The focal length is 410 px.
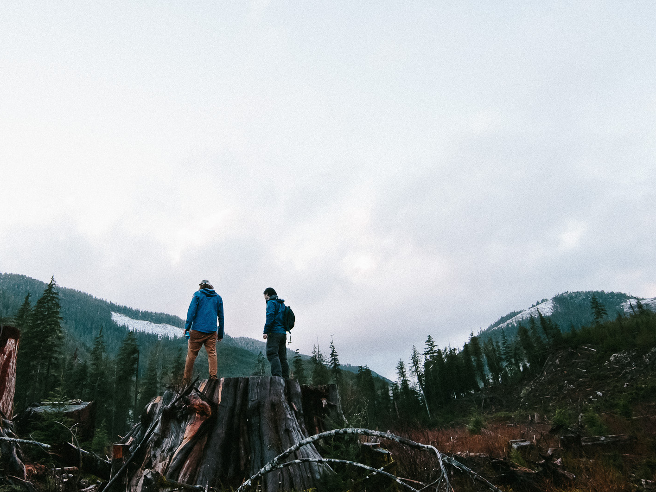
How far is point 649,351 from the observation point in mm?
47616

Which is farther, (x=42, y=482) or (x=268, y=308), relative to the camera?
(x=268, y=308)

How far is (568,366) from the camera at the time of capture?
61.3 m

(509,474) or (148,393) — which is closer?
(509,474)

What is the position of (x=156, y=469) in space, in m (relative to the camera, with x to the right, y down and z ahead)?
(-2.08, 2.65, 4.61)

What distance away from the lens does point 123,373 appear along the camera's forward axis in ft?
160

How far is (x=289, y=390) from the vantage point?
6.05 m

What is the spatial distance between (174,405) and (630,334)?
6949 cm

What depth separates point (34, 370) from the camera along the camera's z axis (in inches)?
1263

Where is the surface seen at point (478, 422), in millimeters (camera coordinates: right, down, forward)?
(8344, 10638, 27125)

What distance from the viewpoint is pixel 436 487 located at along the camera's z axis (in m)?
3.83

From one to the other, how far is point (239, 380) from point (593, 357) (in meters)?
64.9

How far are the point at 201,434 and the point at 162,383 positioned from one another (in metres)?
66.5

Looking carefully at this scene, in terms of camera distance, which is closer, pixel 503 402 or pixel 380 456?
pixel 380 456

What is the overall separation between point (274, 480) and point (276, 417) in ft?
3.35

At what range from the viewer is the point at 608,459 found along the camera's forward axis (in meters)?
9.04

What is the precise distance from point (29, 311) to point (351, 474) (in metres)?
44.6

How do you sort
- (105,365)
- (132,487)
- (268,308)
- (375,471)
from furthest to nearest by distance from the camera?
(105,365) > (268,308) > (132,487) > (375,471)

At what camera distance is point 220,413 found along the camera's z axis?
5196 mm

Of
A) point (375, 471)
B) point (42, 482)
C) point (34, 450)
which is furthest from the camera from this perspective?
point (34, 450)

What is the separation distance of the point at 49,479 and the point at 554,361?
72552 mm

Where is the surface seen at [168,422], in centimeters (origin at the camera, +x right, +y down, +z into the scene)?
(-217, 232, 513)

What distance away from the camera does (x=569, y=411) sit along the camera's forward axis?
36.2 m
